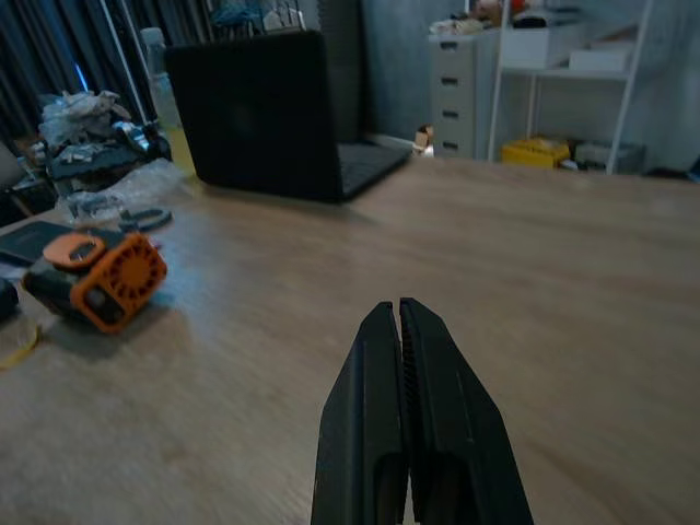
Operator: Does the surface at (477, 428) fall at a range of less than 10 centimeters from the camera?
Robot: yes
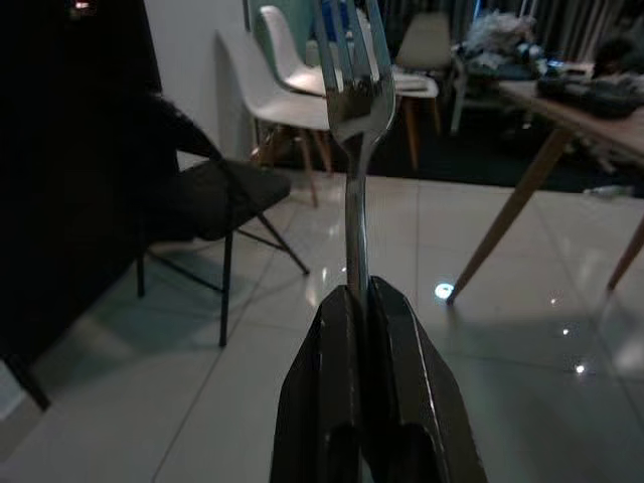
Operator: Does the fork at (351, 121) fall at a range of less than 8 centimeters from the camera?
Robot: no
